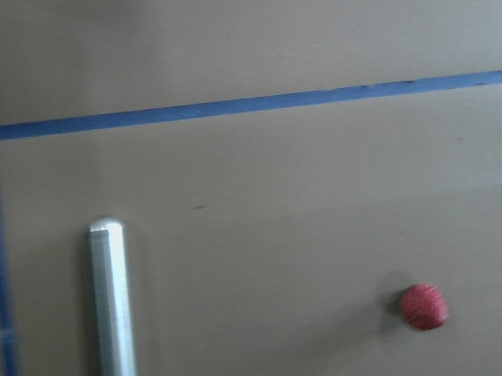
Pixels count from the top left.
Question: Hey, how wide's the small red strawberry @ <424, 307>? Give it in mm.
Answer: My estimate is 30 mm.

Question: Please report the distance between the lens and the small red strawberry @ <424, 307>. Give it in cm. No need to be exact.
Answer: Looks like 28 cm.

